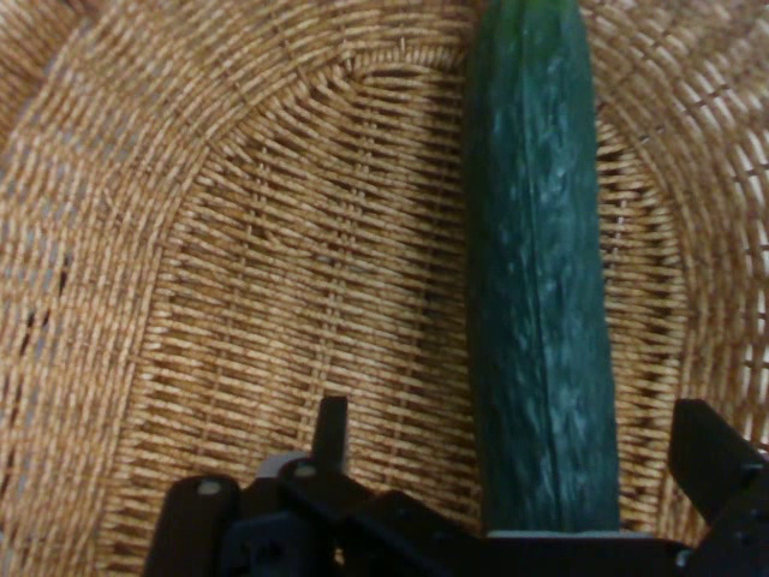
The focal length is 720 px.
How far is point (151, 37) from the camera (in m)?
0.223
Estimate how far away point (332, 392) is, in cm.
23.6
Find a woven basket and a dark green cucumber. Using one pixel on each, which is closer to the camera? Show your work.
Woven basket: pixel (231, 195), depth ≈ 24.4 cm
Dark green cucumber: pixel (537, 333), depth ≈ 19.5 cm
Depths: 19.5 < 24.4
Closer to the camera: dark green cucumber
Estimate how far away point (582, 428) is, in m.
0.190
